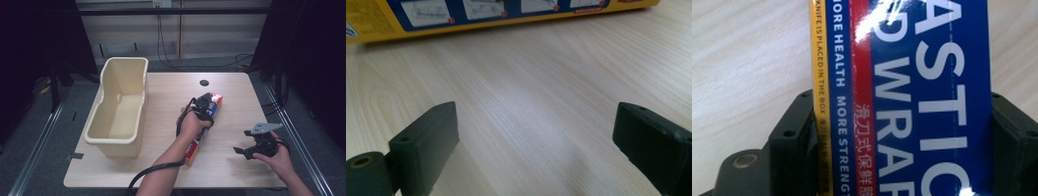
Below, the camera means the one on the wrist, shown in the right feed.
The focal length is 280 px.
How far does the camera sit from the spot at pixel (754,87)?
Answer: 12.8 centimetres
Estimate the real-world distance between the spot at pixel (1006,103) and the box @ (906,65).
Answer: 3.6 centimetres
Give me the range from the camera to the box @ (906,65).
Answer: 8.4 centimetres
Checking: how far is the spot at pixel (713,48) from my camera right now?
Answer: 12.4 centimetres
